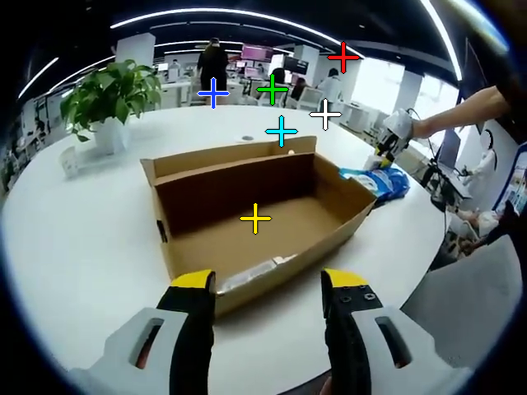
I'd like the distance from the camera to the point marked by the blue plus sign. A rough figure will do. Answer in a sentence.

The z-distance from the camera to the point marked by the blue plus sign is 2.4 metres.

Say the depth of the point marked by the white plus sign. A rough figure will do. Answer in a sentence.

The depth of the point marked by the white plus sign is 3.3 metres.

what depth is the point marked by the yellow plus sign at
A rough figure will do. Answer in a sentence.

Seen from the camera, the point marked by the yellow plus sign lies at a depth of 0.3 metres.

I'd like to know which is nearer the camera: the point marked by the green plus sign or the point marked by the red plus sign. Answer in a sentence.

Of the point marked by the green plus sign and the point marked by the red plus sign, the lower depth value goes to the point marked by the green plus sign.

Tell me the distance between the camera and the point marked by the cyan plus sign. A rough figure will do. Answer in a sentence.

In camera coordinates, the point marked by the cyan plus sign has a depth of 0.7 metres.

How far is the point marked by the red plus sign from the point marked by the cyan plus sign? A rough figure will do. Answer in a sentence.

The distance from the point marked by the red plus sign to the point marked by the cyan plus sign is 6.3 metres.

